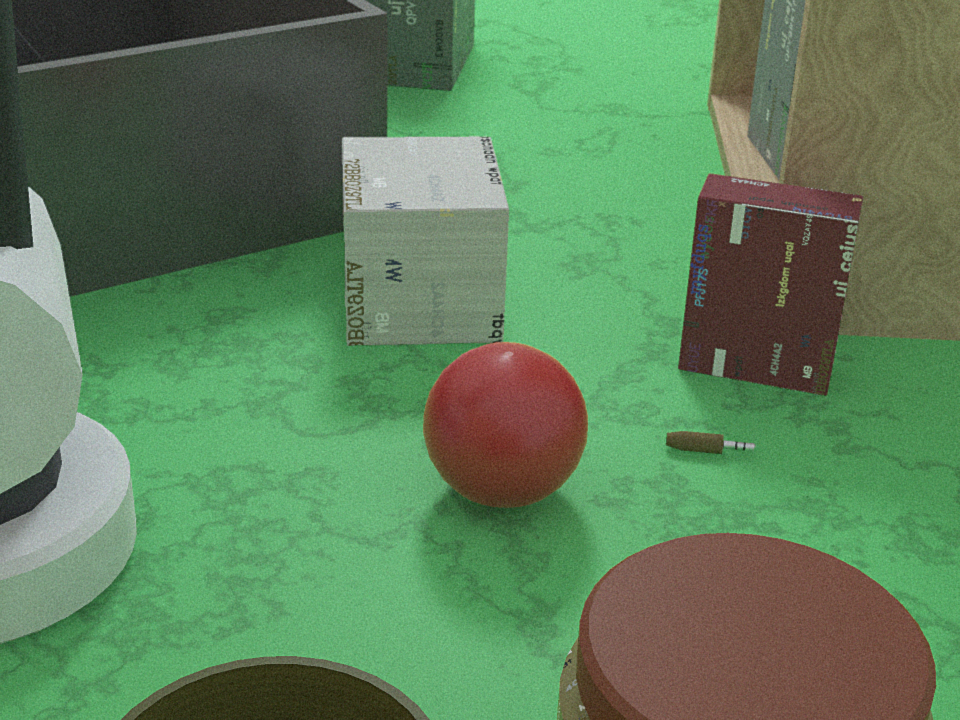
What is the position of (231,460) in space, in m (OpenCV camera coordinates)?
(-0.106, 0.043, 0.623)

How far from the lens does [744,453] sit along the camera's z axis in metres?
0.639

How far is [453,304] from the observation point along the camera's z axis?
0.700 metres

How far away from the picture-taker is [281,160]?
77.1 cm

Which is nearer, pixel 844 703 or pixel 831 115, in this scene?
pixel 844 703

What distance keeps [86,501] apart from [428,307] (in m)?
0.216

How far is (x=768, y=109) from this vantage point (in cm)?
87.6

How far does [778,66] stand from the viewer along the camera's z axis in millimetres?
855

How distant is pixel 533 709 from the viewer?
502 millimetres

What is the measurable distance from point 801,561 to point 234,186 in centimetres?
48.4

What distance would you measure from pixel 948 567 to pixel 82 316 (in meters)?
0.421

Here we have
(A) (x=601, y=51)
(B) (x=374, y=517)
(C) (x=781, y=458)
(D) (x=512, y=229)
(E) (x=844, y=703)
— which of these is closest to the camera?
(E) (x=844, y=703)

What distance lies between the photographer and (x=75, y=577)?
20.71 inches

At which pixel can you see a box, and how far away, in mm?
[424, 241], 681 mm

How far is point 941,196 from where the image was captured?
69.0cm

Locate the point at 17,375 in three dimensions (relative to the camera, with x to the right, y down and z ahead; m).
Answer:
(-0.151, 0.005, 0.478)

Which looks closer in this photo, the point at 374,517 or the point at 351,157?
the point at 374,517

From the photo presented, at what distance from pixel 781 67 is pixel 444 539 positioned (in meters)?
0.408
